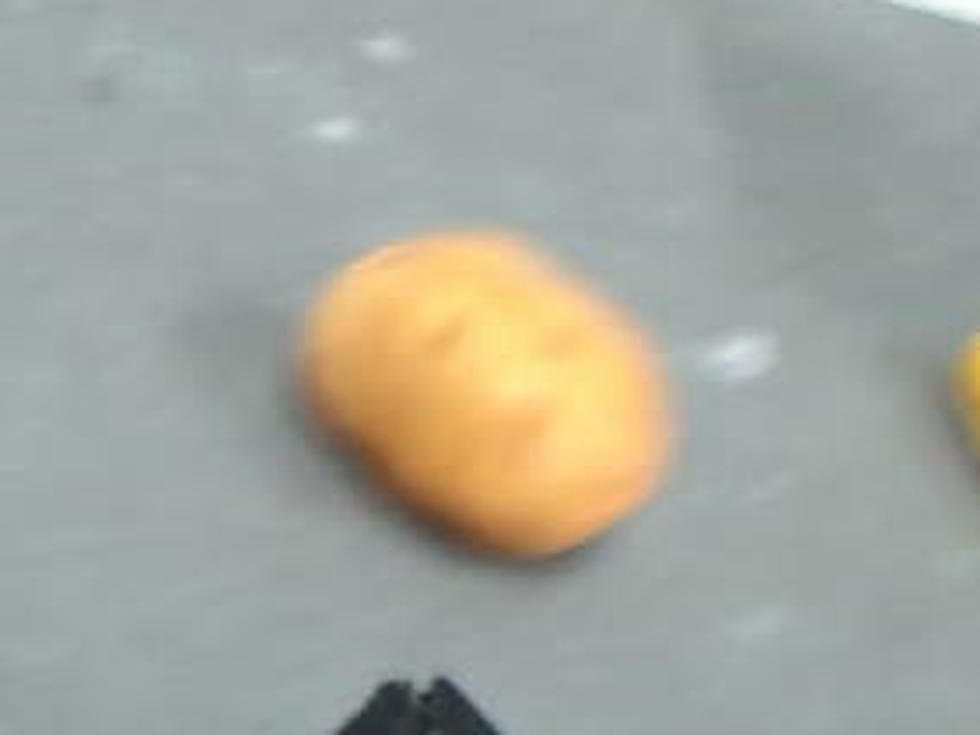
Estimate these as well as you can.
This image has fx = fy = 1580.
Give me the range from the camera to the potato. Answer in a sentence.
The distance between the lens and the potato is 33.9 cm.
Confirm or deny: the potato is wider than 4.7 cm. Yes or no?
Yes
